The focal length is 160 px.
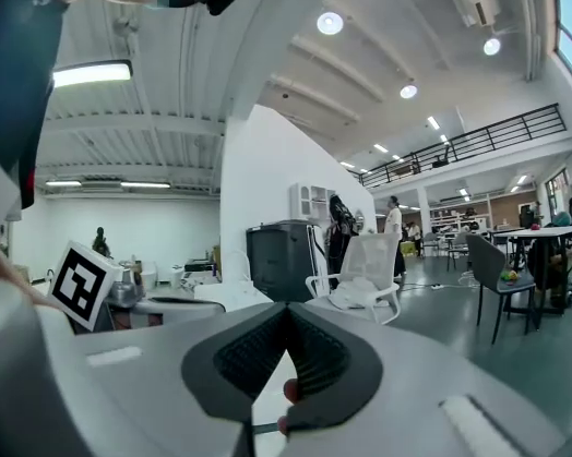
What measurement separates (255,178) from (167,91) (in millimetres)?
1662

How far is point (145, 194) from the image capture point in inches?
140.40

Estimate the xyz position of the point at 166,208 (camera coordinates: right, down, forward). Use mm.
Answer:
(-3211, -509, 3874)

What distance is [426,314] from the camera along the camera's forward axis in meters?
1.26

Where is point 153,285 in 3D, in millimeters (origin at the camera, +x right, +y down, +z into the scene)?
(-3547, 1541, 3639)

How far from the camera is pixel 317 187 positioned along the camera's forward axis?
3049mm

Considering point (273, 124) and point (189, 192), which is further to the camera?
point (189, 192)

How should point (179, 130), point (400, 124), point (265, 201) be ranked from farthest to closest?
point (400, 124)
point (265, 201)
point (179, 130)

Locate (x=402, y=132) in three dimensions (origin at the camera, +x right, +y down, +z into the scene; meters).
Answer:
(3.993, -3.283, 4.461)

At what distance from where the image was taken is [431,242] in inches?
150.20

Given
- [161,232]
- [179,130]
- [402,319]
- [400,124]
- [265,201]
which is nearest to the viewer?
[402,319]

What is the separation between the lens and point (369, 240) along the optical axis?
1114mm

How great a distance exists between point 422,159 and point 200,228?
728.0 centimetres

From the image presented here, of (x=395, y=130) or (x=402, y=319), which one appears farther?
(x=395, y=130)

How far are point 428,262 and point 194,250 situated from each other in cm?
612.6

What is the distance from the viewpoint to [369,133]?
5.42 m

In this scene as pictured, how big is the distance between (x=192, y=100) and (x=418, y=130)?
7258 millimetres

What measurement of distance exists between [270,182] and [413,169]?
4.80 meters

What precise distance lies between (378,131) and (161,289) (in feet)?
28.51

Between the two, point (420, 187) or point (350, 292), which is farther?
point (420, 187)

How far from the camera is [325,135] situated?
261.67 inches

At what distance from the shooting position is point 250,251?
1611 millimetres

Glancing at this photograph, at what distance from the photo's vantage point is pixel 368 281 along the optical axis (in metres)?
0.96
